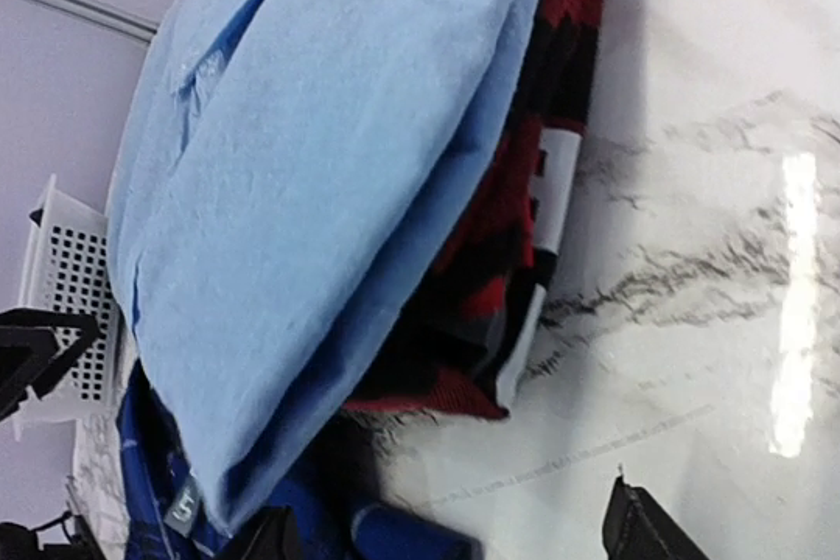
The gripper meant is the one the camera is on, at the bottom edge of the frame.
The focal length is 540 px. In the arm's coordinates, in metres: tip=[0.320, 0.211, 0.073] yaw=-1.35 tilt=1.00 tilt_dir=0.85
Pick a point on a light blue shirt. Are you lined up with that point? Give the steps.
Light blue shirt: pixel (327, 86)
Spot straight below the gripper: (591, 491)
Error right in the picture ~ -0.023 m
Error up in the picture ~ 0.102 m
Picture right, in the arm's axes = (cos(yaw), sin(yaw)) = (cos(-1.35), sin(-1.35)) = (0.219, -0.976)
Picture up, in the arm's axes = (-sin(yaw), cos(yaw)) = (0.976, 0.219)
Move = error right * picture right + error up * picture up = -0.023 * (0.219, -0.976) + 0.102 * (0.976, 0.219) = (0.095, 0.045) m
Goal = tip + move = (0.320, 0.211) + (0.095, 0.045) = (0.415, 0.256) m
Distance to move = sqrt(0.095**2 + 0.045**2) = 0.105 m
Lined up (within 0.02 m)? 0.105 >= 0.02, so no
